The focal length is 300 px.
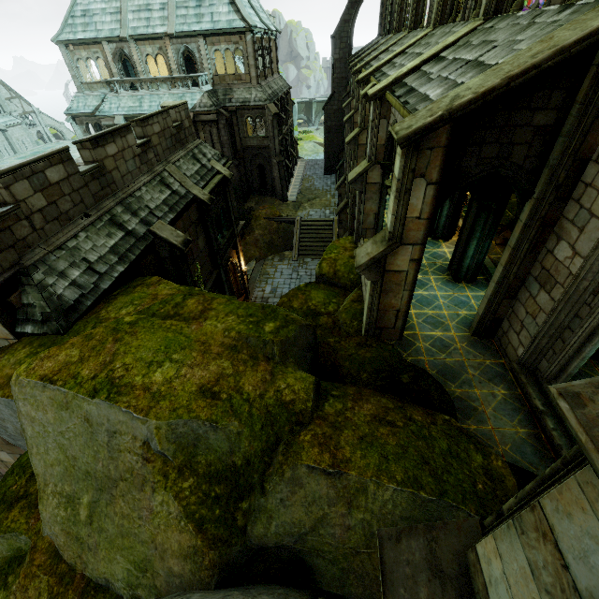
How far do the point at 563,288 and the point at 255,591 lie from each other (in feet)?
24.4

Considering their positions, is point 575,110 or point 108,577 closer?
point 108,577

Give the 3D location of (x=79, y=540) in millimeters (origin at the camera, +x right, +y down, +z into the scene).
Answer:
(-3674, 4017, 4992)

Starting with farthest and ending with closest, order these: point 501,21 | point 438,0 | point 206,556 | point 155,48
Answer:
point 155,48 > point 438,0 > point 501,21 > point 206,556

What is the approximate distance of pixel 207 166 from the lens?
17281 mm

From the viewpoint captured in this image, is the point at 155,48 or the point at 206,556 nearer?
the point at 206,556

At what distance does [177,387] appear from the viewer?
15.9 ft

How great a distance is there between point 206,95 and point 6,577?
3215 centimetres

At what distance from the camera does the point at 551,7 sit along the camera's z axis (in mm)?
6086

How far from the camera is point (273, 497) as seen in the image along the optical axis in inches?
161

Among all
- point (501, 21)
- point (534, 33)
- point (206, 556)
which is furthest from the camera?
point (501, 21)

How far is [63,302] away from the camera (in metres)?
8.19

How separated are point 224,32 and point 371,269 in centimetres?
3054

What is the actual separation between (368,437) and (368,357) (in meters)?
3.12

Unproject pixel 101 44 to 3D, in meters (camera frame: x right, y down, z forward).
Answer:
(-18.29, -23.56, 27.67)

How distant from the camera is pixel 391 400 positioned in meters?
5.60

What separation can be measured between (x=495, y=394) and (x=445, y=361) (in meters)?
1.32

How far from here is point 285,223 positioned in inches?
1212

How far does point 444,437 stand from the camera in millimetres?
4652

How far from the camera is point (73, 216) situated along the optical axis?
9547 millimetres

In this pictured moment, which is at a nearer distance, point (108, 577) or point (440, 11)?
point (108, 577)

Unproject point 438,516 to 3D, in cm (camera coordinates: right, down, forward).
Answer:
(174, 271, 375)

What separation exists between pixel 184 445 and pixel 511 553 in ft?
13.3
